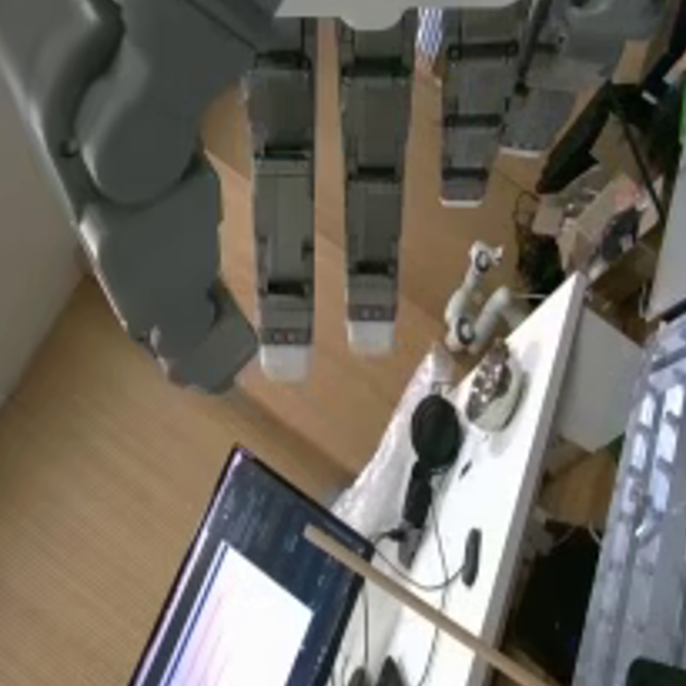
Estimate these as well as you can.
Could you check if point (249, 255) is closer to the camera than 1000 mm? No
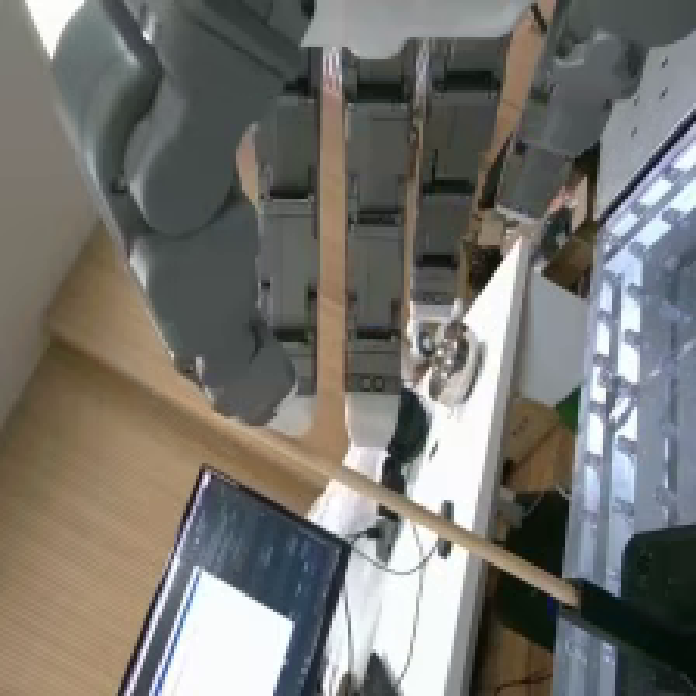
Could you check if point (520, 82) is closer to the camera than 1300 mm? No
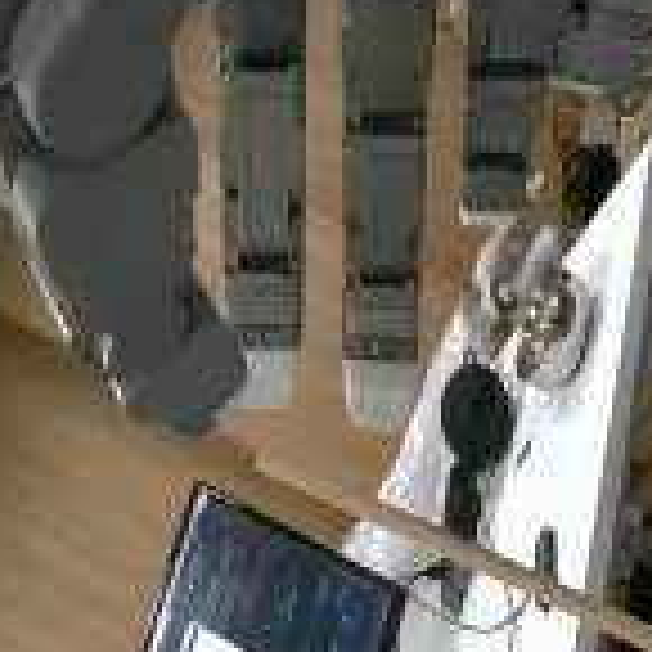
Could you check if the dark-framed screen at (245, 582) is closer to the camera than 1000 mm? Yes
